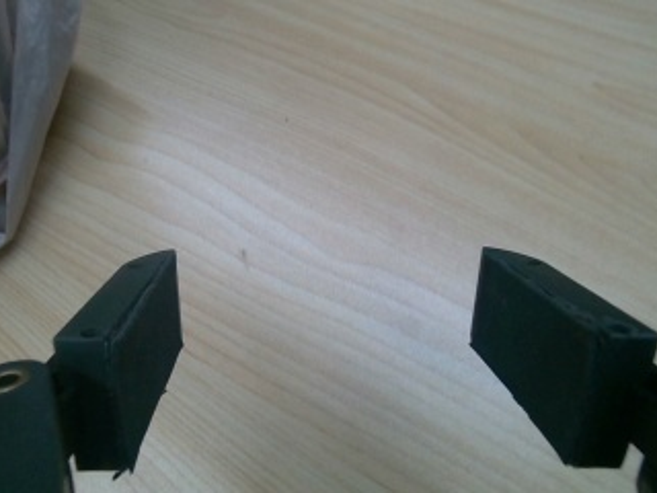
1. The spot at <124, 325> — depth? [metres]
I'd say 0.068 metres.
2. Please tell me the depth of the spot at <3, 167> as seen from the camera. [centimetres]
Its depth is about 19.5 centimetres.
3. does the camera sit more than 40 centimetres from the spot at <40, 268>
no
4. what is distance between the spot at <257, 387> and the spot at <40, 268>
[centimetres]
Looks like 11.2 centimetres.
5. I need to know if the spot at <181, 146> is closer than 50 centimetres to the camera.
yes
